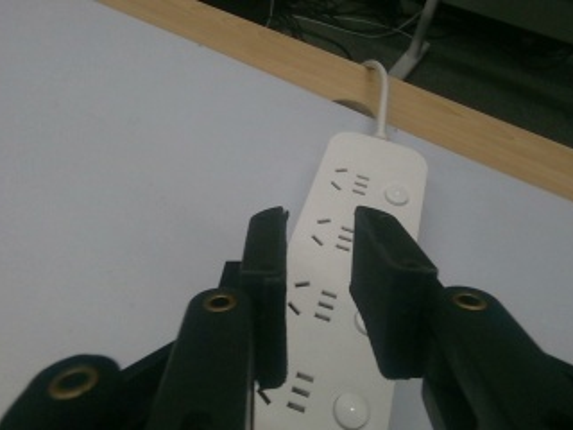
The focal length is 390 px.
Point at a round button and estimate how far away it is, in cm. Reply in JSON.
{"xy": [350, 407], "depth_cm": 16.0}
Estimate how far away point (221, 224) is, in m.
0.247
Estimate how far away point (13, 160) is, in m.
0.267
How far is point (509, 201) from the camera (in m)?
0.278
